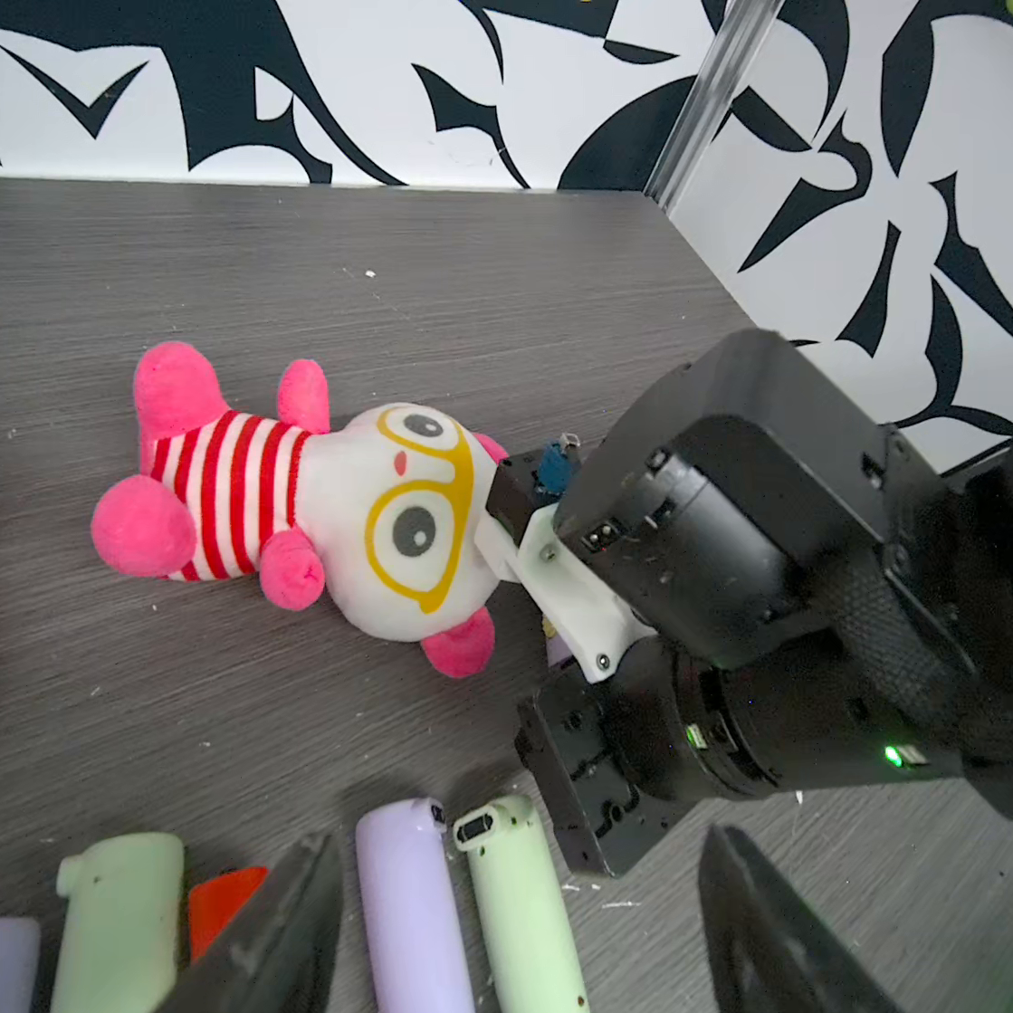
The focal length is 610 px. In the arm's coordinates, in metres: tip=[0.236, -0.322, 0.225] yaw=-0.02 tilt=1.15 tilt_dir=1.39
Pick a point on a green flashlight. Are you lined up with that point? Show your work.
Green flashlight: at (525, 940)
Where the gripper would land if it went straight down: (346, 964)
Error right in the picture: about 0.069 m
Error up in the picture: about 0.007 m
Picture right, in the arm's axes = (cos(yaw), sin(yaw)) = (cos(-0.02), sin(-0.02)) = (1.000, -0.020)
Picture up, in the arm's axes = (-sin(yaw), cos(yaw)) = (0.020, 1.000)
Move = error right * picture right + error up * picture up = 0.069 * (1.000, -0.020) + 0.007 * (0.020, 1.000) = (0.069, 0.006) m
Target = tip + move = (0.236, -0.322) + (0.069, 0.006) = (0.305, -0.316) m
Length of the move = sqrt(0.069^2 + 0.006^2) = 0.069 m
Lined up (within 0.02 m)? 0.069 >= 0.02, so no
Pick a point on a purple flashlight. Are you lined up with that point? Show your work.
Purple flashlight: at (412, 940)
Where the gripper would land if it went straight down: (346, 964)
Error right in the picture: about 0.020 m
Error up in the picture: about 0.005 m
Picture right, in the arm's axes = (cos(yaw), sin(yaw)) = (cos(-0.02), sin(-0.02)) = (1.000, -0.020)
Picture up, in the arm's axes = (-sin(yaw), cos(yaw)) = (0.020, 1.000)
Move = error right * picture right + error up * picture up = 0.020 * (1.000, -0.020) + 0.005 * (0.020, 1.000) = (0.020, 0.005) m
Target = tip + move = (0.236, -0.322) + (0.020, 0.005) = (0.256, -0.317) m
Length of the move = sqrt(0.020^2 + 0.005^2) = 0.021 m
Lined up (within 0.02 m)? 0.021 >= 0.02, so no
